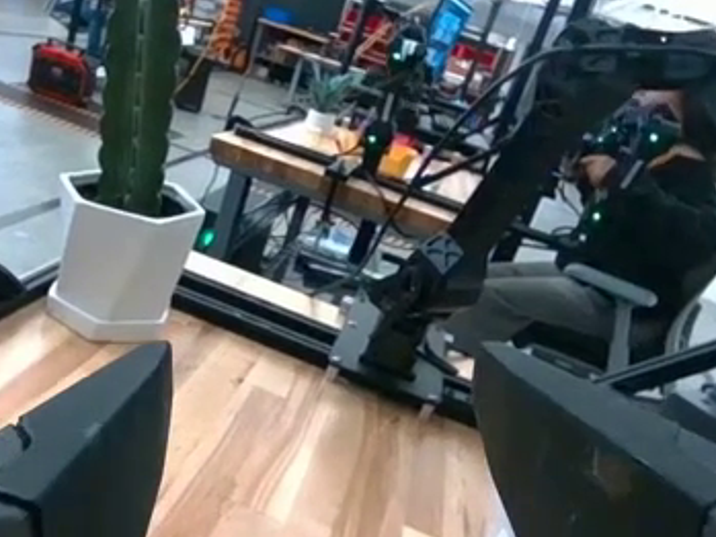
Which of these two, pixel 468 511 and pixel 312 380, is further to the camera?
pixel 312 380

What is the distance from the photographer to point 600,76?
56.4cm

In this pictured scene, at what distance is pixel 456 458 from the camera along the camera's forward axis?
2.218 ft

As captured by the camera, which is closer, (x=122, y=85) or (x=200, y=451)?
(x=200, y=451)

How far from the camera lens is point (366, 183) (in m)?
1.829

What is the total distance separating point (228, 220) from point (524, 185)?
60.73 inches

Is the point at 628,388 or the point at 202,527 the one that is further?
the point at 628,388

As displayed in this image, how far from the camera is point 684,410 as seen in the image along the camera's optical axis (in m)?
0.460

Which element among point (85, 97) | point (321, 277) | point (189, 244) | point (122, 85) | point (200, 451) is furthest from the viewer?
point (85, 97)

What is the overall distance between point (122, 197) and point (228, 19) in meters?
4.724

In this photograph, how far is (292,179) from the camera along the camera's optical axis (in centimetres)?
180.3

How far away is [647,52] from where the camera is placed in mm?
555

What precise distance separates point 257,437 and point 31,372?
208 mm

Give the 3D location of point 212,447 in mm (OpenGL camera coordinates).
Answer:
(-124, -151, -551)

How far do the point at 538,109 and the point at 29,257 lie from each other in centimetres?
258.4

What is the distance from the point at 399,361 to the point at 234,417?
21.0 cm

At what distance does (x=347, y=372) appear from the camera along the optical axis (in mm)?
731

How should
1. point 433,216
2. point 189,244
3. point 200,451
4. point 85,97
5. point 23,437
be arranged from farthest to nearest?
point 85,97 → point 433,216 → point 189,244 → point 200,451 → point 23,437

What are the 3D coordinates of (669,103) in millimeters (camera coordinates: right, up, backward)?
(268, 144, -610)

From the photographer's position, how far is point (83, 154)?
165.57 inches

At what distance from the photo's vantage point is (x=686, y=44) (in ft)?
1.793

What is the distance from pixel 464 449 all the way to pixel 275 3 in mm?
4775

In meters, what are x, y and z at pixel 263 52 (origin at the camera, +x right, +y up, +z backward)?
(-0.739, 1.677, -5.068)
